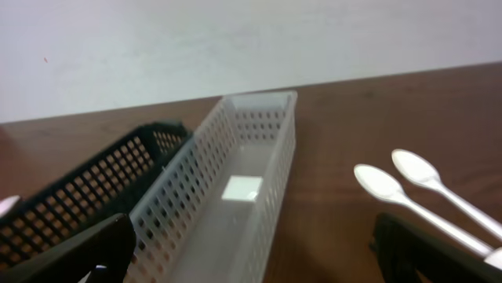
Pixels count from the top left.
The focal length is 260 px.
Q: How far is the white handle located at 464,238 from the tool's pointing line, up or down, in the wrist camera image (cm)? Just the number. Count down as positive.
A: 11.5
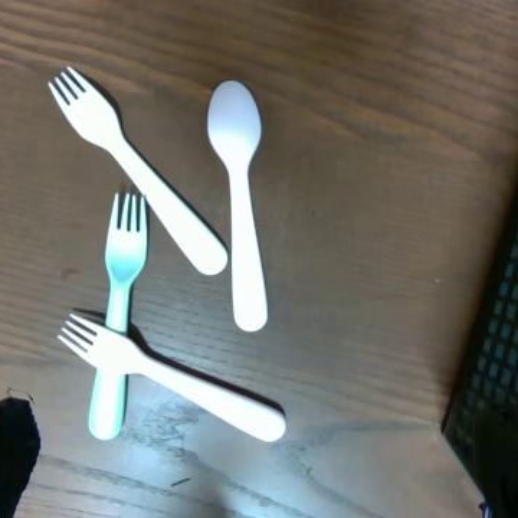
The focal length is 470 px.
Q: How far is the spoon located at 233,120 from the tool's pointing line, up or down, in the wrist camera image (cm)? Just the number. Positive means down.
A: -2.1
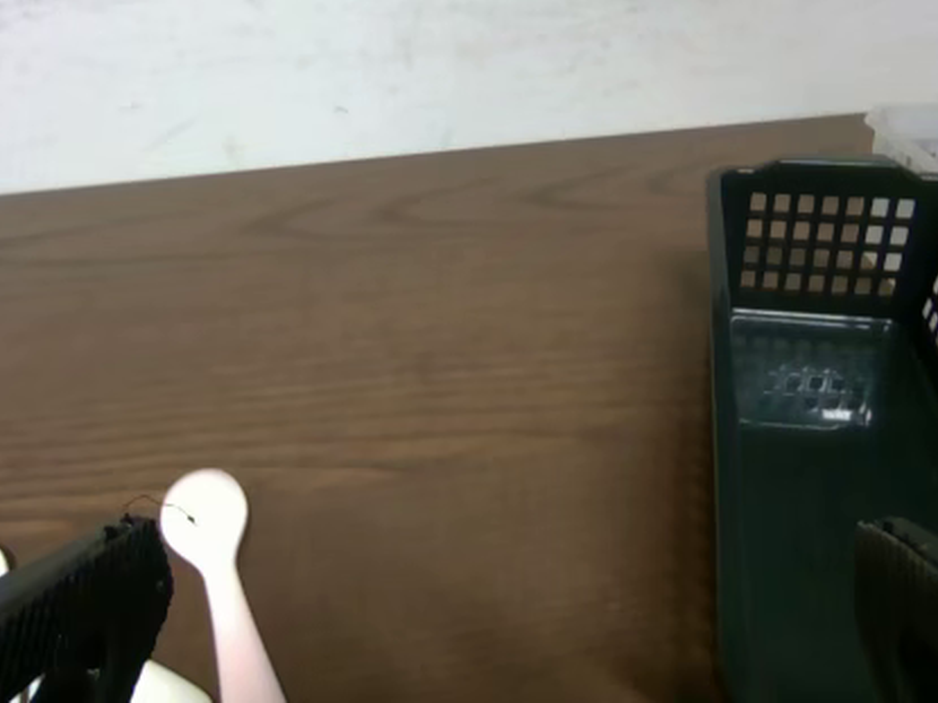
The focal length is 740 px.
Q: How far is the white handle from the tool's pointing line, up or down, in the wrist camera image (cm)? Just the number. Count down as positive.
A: 15.4
